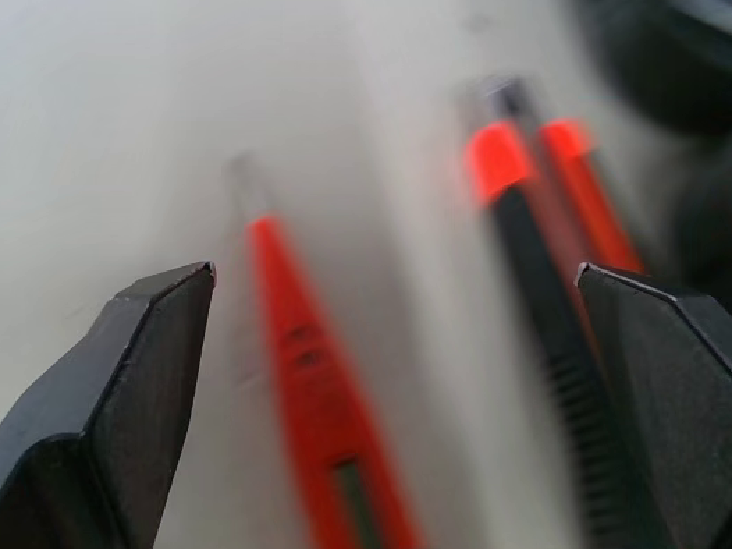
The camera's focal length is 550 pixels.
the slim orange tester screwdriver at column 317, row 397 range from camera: 3.9 inches
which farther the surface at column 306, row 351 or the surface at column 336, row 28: the surface at column 336, row 28
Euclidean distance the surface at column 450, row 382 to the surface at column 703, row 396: 2.0 inches
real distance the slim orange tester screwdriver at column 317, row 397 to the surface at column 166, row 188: 2.2 inches
